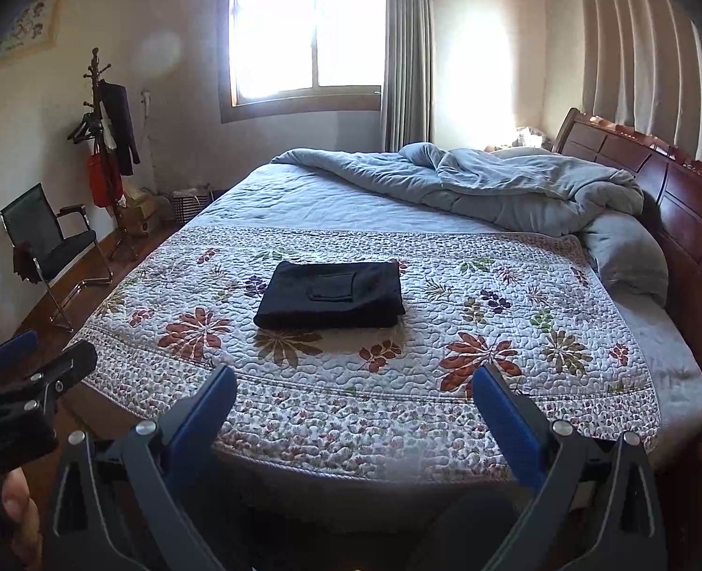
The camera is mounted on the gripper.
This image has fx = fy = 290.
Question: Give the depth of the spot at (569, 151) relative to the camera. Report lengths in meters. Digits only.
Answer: 1.294

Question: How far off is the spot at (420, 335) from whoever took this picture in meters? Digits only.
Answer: 0.584

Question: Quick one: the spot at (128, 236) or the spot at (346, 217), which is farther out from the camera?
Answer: spot at (128, 236)

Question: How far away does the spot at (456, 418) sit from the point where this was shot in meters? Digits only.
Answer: 0.429

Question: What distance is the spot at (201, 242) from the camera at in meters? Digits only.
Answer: 0.955

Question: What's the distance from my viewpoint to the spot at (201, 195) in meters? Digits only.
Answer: 2.232

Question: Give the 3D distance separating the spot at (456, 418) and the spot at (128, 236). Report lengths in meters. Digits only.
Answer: 2.538

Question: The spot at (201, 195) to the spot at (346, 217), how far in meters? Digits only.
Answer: 1.781

